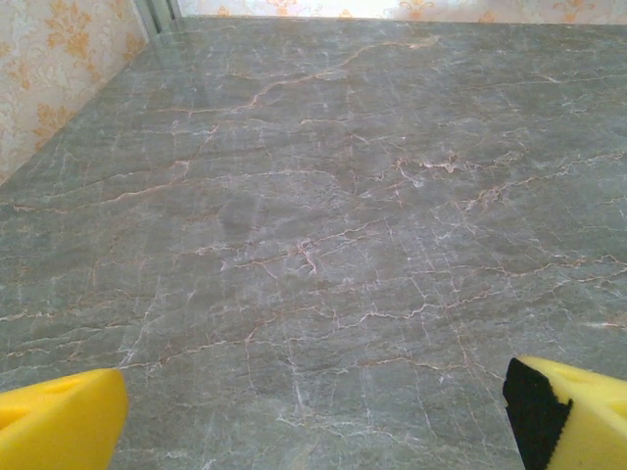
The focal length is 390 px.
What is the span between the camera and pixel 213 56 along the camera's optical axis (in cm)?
36.3

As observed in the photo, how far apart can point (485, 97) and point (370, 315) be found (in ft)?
0.670

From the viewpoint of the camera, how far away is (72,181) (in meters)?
0.261

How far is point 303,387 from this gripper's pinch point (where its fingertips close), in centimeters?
7.5

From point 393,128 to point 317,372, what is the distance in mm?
179

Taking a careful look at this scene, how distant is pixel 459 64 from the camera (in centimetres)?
32.0

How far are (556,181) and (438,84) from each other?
12.4 cm

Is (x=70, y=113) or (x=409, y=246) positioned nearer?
(x=409, y=246)

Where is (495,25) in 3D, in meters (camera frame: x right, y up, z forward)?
(0.176, 0.198, 0.360)

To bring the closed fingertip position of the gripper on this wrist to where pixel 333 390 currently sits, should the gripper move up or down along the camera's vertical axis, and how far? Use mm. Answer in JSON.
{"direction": "down", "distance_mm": 30}

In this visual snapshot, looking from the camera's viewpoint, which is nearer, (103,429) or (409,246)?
(103,429)

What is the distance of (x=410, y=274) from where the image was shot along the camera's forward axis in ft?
0.635

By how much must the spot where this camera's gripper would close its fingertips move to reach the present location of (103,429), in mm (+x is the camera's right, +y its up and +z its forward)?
(-47, -9, -8)

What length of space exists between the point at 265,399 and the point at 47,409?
0.332 feet

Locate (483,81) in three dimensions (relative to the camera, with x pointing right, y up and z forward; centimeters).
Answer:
(13.7, 12.1, 30.0)

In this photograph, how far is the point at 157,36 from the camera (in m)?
0.404

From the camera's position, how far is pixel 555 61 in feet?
1.024

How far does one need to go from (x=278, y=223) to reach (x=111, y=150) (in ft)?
0.497

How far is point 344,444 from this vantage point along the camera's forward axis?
147mm

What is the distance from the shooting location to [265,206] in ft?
0.760

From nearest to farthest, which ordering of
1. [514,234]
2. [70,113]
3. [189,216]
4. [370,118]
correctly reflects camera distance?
[514,234], [189,216], [370,118], [70,113]

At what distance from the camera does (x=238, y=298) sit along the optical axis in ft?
0.631

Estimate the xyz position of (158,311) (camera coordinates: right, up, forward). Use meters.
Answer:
(-0.075, -0.038, 0.191)

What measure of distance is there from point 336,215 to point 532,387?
15.1cm

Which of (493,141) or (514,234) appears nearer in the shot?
(514,234)

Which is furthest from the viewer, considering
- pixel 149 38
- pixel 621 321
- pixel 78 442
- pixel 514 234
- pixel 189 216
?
pixel 149 38

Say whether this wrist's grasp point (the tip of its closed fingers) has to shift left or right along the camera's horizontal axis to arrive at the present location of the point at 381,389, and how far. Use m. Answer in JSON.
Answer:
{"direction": "right", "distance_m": 0.029}
